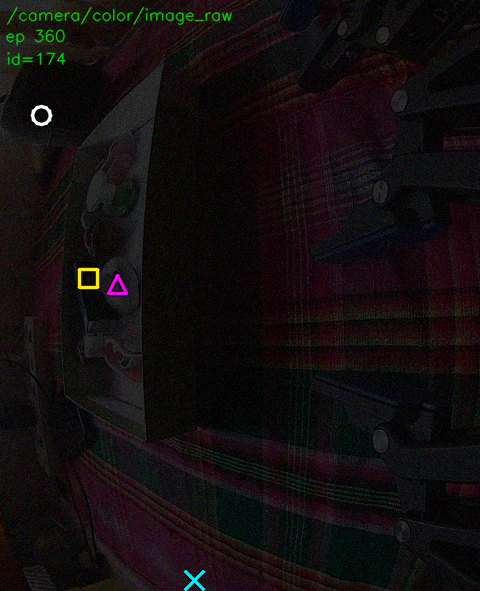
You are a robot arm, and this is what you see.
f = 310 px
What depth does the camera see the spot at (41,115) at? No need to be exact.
about 0.26 m
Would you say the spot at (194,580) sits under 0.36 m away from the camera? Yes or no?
yes
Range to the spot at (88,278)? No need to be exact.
about 0.24 m
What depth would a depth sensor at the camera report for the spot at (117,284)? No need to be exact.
about 0.21 m
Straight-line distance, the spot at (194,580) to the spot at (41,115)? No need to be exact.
about 0.49 m
